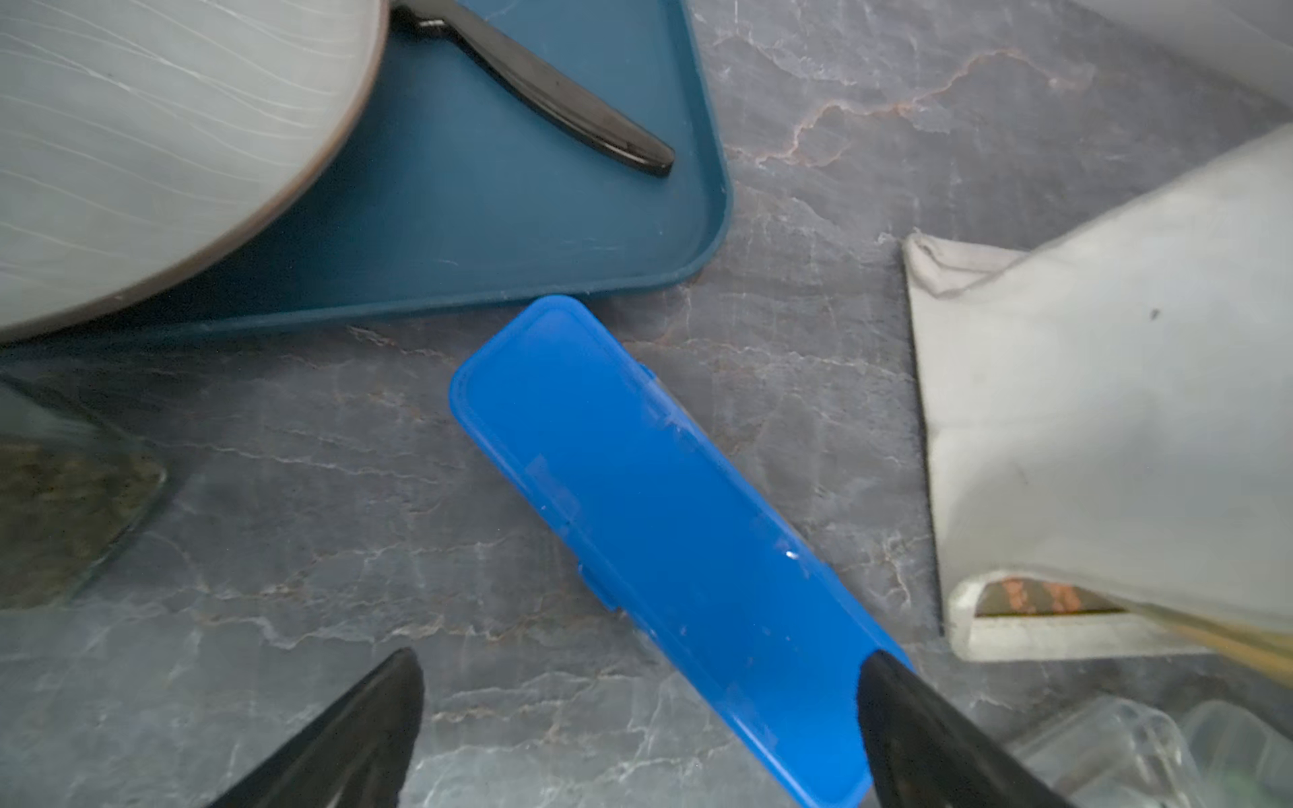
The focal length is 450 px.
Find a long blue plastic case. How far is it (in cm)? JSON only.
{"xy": [629, 490], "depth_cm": 13.0}
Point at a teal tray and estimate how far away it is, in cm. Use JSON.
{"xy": [490, 231], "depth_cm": 15.5}
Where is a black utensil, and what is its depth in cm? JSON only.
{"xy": [545, 90], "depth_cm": 16.3}
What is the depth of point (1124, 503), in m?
0.130
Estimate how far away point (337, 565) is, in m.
0.128
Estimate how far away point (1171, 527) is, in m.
0.118
